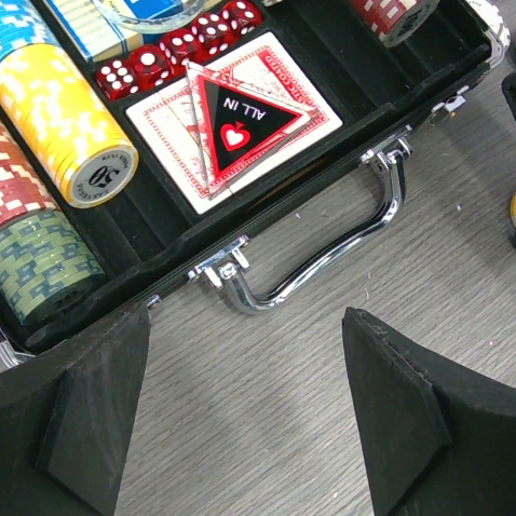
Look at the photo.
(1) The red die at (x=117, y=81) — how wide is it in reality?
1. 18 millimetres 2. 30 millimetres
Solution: 1. 18 millimetres
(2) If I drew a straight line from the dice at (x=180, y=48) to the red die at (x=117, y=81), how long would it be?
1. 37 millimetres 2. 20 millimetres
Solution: 1. 37 millimetres
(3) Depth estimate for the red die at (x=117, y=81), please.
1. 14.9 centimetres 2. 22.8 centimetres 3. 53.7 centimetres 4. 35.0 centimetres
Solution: 2. 22.8 centimetres
